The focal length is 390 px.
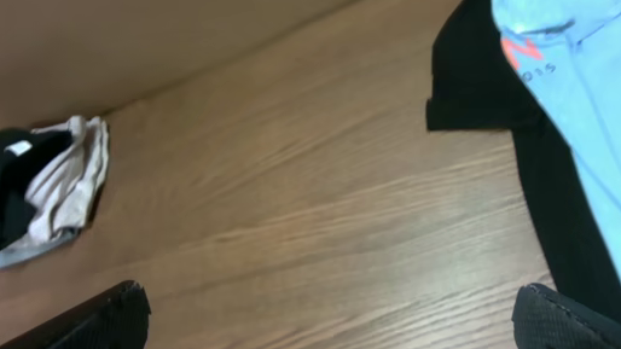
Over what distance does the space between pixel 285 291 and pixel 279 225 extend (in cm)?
9.9

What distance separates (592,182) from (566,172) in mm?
29

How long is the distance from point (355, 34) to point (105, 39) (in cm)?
45.0

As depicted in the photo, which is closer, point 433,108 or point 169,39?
point 433,108

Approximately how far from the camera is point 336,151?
611 millimetres

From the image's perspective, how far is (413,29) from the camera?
63.7cm

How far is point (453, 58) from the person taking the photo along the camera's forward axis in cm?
57.2

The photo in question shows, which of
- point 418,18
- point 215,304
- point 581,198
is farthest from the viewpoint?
point 418,18

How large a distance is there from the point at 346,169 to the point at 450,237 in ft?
0.596

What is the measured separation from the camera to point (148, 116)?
853mm

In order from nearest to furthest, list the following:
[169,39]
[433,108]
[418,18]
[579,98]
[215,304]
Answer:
[579,98], [433,108], [215,304], [418,18], [169,39]

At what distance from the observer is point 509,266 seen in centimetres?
44.7

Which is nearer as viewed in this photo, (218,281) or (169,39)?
(218,281)

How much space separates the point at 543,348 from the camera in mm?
82

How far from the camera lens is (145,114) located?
0.858 m

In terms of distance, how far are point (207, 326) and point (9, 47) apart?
23.24 inches

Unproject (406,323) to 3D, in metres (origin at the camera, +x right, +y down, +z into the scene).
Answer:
(0.117, 0.179, 0.474)

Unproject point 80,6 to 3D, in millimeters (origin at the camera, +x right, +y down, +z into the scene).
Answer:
(-372, -273, 640)

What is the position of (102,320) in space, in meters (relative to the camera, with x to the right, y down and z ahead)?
(-0.041, 0.029, 0.080)

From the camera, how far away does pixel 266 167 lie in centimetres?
65.9

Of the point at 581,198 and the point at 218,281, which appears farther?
the point at 218,281

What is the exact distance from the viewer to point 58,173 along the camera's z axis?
78.0 cm

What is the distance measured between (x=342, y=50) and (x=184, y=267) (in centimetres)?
45.6
